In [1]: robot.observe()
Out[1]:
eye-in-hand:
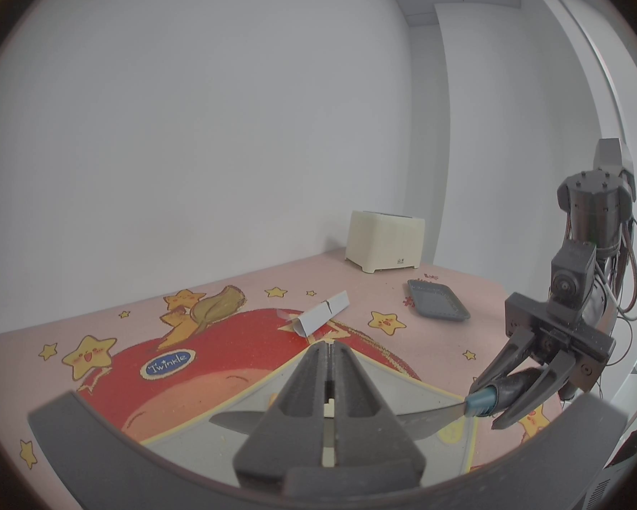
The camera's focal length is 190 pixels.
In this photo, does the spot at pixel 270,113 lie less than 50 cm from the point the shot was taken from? yes
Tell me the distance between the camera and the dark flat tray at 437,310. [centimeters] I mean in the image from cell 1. about 31.0 cm
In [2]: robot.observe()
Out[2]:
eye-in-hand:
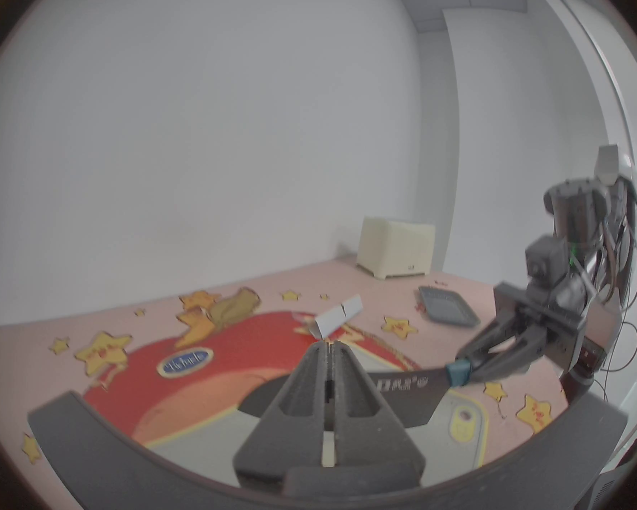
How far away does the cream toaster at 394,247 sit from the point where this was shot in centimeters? about 48.3 cm
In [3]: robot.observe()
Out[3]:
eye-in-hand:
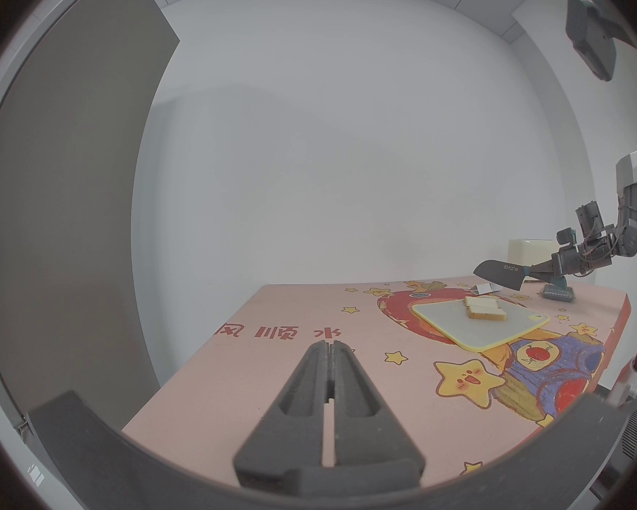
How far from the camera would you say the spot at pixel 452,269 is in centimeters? about 64.7 cm
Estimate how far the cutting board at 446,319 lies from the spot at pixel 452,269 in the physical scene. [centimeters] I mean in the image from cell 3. about 46.0 cm
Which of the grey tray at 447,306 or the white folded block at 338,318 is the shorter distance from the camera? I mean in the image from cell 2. the white folded block
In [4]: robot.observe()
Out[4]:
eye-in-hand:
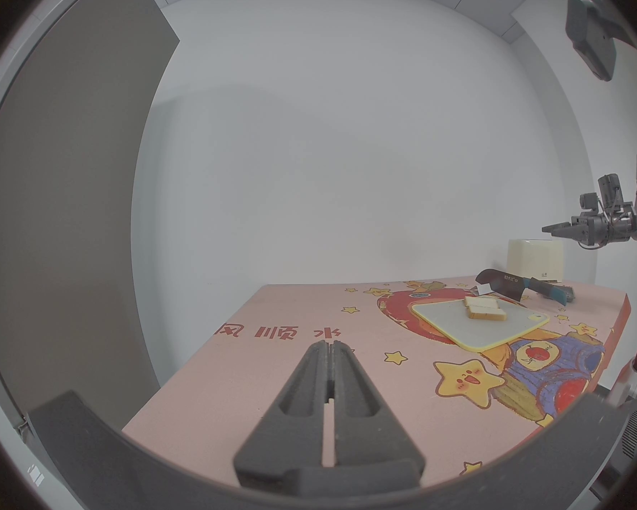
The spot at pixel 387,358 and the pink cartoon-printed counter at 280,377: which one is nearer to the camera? the pink cartoon-printed counter at 280,377
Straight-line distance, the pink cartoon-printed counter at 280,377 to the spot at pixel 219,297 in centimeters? about 51.8 cm
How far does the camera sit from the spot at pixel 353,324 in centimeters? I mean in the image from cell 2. about 28.8 cm
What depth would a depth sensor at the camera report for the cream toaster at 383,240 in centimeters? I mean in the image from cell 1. about 48.0 cm
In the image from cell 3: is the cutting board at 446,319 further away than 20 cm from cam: yes
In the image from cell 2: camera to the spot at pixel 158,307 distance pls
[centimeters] about 24.8 cm
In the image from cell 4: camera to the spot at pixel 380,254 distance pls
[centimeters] about 62.9 cm
